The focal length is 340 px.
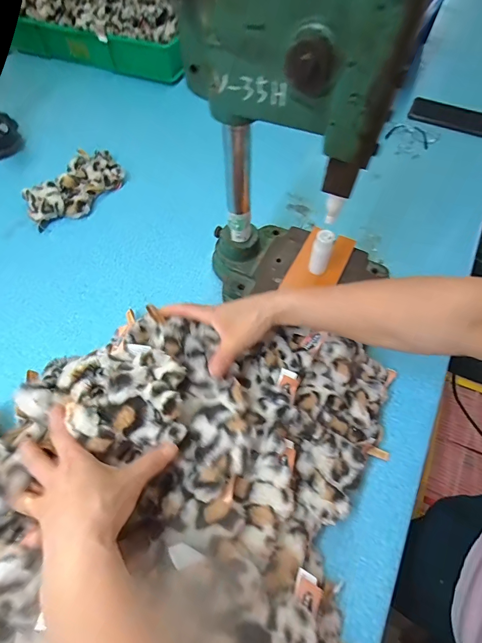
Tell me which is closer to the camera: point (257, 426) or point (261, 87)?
point (261, 87)

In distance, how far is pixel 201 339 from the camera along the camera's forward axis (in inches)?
14.84

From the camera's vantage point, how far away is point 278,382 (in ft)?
1.249

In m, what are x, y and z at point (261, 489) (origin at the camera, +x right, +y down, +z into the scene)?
(0.020, 0.158, 0.317)

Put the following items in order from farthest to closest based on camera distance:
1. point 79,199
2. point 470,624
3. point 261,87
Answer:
point 79,199, point 470,624, point 261,87

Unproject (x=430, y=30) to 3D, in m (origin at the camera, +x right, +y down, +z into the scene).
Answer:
(0.500, -0.766, 0.886)

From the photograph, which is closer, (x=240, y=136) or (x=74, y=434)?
(x=74, y=434)

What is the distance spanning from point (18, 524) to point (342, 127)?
1.449 ft

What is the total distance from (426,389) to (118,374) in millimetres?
390

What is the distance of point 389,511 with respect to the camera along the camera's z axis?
378 millimetres

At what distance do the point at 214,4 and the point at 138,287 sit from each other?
1.202 ft

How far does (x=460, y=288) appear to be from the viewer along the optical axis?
302 mm

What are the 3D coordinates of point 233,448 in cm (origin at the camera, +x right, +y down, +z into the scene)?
(-0.7, 12.1, 31.9)

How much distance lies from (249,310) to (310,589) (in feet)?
0.857

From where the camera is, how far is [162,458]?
29.3 centimetres

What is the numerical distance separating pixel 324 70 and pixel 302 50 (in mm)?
21

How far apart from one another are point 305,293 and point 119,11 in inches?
35.11

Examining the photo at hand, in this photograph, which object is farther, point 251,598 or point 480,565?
point 480,565

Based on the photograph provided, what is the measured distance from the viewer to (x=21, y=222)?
60.4 cm

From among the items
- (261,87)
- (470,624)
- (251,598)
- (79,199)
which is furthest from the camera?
(79,199)

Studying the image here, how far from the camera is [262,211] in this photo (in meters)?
0.662

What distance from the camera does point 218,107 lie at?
1.066 feet

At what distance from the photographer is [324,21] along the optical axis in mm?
235
